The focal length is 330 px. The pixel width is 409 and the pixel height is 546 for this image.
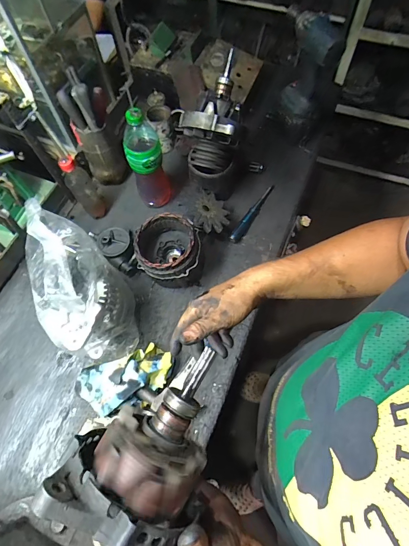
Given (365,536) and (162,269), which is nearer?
(365,536)

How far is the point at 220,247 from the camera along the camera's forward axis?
0.823 metres

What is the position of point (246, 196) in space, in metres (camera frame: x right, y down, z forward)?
(0.109, -0.197, 0.848)

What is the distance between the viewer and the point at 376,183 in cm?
177.3

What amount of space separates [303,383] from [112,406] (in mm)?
382

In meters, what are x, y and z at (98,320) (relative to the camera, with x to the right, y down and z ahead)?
(-0.193, 0.086, 0.598)

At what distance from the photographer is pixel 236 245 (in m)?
0.812

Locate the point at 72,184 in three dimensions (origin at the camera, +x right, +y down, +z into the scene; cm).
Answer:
(-29.1, -19.5, 72.4)

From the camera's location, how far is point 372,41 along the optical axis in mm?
1229

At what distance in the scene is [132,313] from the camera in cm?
71.8

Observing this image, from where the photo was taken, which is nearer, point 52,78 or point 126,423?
point 126,423

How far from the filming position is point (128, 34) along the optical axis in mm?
962

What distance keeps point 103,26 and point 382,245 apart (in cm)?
123.2

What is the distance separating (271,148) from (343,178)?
1045mm

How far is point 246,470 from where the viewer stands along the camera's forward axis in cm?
129.6

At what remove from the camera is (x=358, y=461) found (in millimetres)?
266

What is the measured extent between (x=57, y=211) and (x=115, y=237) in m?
0.236

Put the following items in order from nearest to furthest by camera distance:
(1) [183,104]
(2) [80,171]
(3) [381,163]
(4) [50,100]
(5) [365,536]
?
1. (5) [365,536]
2. (2) [80,171]
3. (4) [50,100]
4. (1) [183,104]
5. (3) [381,163]

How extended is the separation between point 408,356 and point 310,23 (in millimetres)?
733

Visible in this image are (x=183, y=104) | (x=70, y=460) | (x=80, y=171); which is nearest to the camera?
(x=70, y=460)

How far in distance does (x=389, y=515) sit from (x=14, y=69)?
79.8 cm

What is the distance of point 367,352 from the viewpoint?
0.296 metres

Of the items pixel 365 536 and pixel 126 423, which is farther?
pixel 126 423
